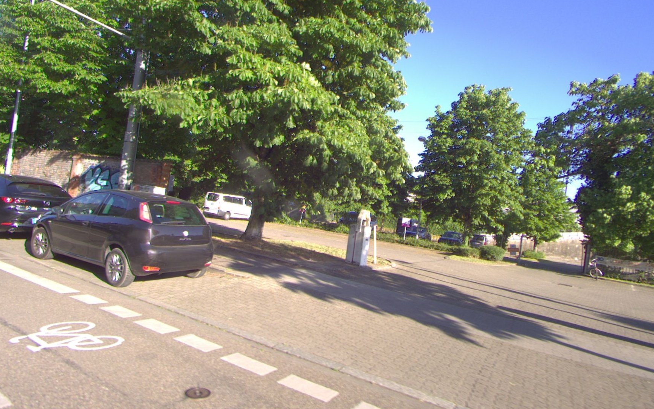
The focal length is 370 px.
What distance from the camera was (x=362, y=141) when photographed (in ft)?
32.8

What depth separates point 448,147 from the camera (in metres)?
27.0

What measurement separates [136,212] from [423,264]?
11461 mm

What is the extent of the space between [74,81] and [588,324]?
1615 centimetres

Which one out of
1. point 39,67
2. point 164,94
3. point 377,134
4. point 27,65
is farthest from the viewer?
point 27,65

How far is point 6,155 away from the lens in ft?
53.1

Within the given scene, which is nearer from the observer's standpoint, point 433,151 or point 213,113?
point 213,113

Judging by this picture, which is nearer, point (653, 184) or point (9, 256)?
point (9, 256)

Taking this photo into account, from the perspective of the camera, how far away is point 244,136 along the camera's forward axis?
30.4ft

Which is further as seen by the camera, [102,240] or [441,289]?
[441,289]

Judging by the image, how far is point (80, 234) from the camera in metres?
6.49

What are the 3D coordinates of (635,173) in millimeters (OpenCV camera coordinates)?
(17867, -1722, 21181)

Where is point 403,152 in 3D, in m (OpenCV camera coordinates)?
(2.36, -1.53, 11.45)

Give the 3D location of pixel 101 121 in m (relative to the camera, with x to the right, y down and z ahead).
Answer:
(-9.86, -3.51, 16.72)

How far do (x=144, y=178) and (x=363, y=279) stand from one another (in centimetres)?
793

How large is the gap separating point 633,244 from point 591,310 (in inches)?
612

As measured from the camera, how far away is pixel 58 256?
781 centimetres

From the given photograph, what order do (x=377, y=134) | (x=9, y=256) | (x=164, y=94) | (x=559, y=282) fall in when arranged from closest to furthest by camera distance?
(x=9, y=256) < (x=164, y=94) < (x=377, y=134) < (x=559, y=282)

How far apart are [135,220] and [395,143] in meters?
7.76

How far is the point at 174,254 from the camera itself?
6223 mm

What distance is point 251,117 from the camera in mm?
8398

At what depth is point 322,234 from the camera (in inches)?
1104

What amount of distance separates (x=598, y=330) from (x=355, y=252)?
579cm
